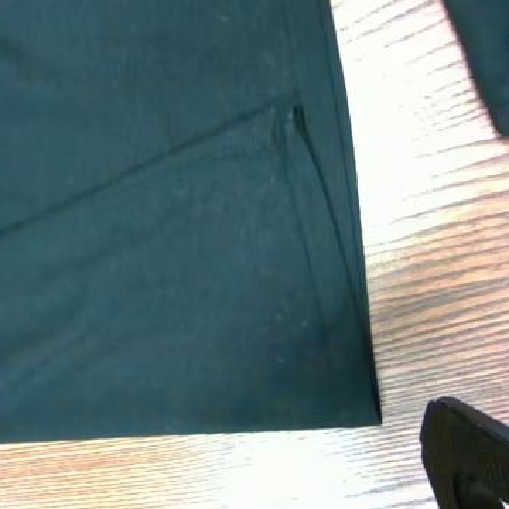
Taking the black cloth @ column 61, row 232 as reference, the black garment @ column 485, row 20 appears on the right side in the photo.
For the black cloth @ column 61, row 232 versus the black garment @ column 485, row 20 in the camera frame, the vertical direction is down.
